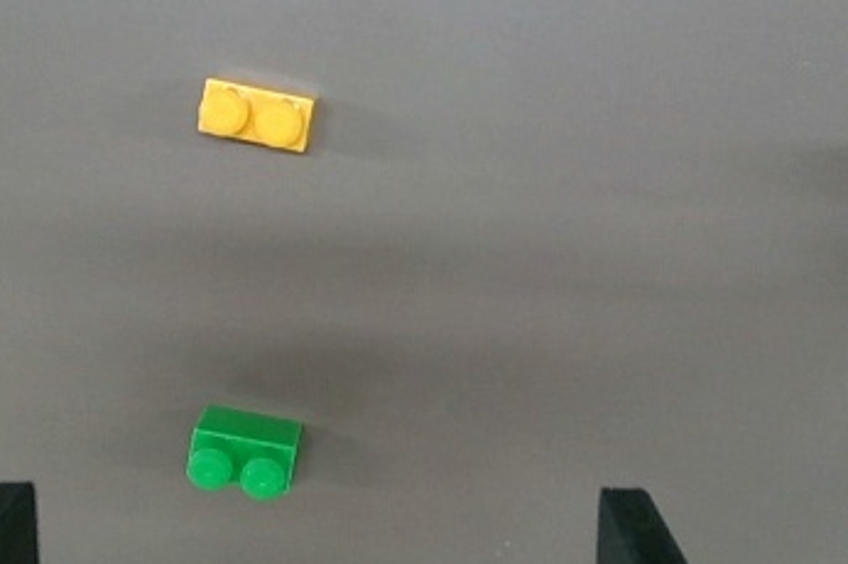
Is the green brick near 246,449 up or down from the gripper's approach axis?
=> It's down in the gripper's frame.
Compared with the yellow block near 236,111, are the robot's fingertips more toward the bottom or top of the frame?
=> The robot's fingertips are nearer the bottom of the frame than the yellow block near 236,111.
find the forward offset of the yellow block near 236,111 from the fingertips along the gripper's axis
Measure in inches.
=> 14.8in more.
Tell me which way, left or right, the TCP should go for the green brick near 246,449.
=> Left!
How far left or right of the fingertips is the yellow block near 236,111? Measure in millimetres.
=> Should be 72mm to the left.
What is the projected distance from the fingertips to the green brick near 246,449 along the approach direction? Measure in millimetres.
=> I'd say 391mm.
